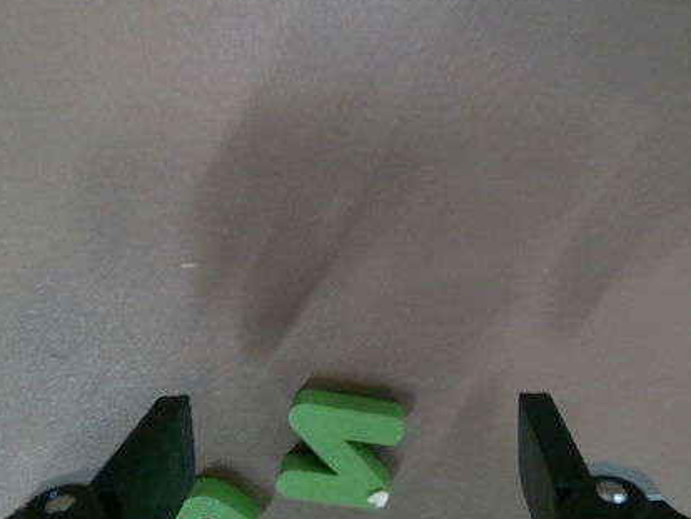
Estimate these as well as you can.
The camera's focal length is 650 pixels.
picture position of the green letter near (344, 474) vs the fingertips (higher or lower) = lower
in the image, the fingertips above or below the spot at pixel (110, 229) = below
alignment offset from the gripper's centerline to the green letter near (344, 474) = 4 millimetres left, 26 millimetres down
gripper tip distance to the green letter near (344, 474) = 30 millimetres
